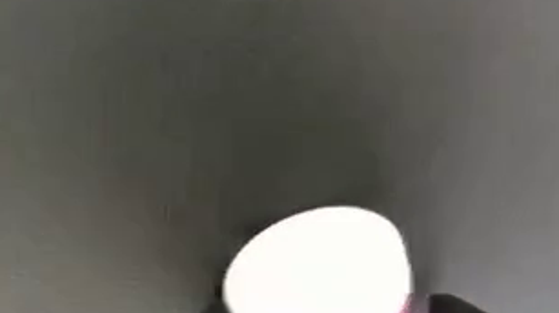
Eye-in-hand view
- Range to the surface at x=26, y=186?
- 8.9 cm.
- The surface at x=252, y=95 is how far from the camera?
- 8.7 cm.
- Quick check: how far is the surface at x=197, y=272 from the surface at x=26, y=186?
- 3.1 cm.
- Depth to the surface at x=306, y=215, please.
- 9.5 cm.
- Let me know the depth of the surface at x=122, y=153.
- 8.9 cm.
- what depth is the surface at x=10, y=217 at
- 9.1 cm.
- depth of the surface at x=42, y=30
- 8.0 cm.
